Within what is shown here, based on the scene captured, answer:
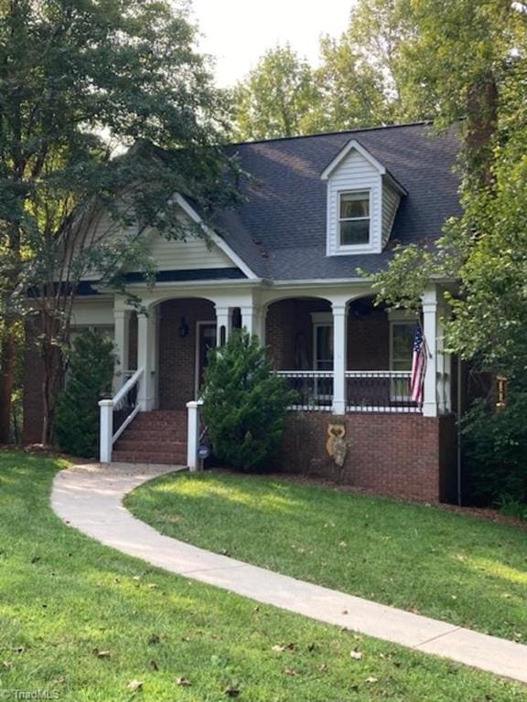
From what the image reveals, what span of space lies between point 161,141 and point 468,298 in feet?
29.8

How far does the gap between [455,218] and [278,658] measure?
370 inches

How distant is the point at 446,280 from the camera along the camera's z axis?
45.9ft

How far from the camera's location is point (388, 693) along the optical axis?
458 centimetres

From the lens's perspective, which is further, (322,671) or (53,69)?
(53,69)

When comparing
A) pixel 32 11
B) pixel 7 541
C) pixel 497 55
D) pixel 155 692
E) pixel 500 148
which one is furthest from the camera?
pixel 32 11

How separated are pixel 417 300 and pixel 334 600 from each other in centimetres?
797

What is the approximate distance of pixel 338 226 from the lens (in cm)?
1673

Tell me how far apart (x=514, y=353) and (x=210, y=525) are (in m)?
5.68

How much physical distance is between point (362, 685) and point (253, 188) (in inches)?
644

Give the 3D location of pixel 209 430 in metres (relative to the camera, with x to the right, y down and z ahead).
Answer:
(-1.07, 1.57, 14.44)

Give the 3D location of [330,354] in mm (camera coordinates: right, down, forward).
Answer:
(1669, 79, 18312)

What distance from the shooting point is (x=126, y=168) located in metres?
15.5

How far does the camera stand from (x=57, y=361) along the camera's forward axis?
17.5 meters

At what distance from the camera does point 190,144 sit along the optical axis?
17.2 metres

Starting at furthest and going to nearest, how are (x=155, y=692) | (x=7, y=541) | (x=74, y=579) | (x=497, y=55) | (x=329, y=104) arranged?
(x=329, y=104) → (x=497, y=55) → (x=7, y=541) → (x=74, y=579) → (x=155, y=692)

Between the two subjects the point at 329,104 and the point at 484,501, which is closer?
the point at 484,501

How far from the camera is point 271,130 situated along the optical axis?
35.0 metres

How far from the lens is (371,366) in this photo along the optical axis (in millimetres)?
17562

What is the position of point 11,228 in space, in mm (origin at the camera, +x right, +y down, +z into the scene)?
(-5397, -2615, 15797)

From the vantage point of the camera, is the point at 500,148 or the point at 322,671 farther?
the point at 500,148

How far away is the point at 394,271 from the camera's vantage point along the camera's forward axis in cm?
1298

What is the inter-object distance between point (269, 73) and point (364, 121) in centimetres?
606
